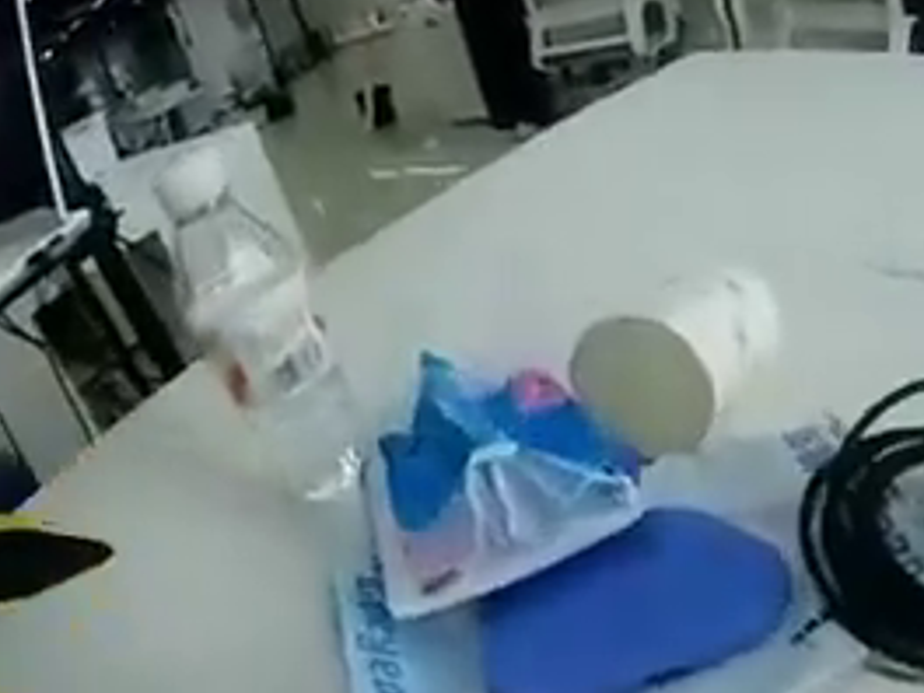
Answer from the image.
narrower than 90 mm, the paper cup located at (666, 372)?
Yes.
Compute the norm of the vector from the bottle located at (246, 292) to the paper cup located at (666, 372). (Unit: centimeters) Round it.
approx 18 cm
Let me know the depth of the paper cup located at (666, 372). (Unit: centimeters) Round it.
Approximately 28 cm.
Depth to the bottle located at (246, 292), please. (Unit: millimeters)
Its depth is about 296 mm.
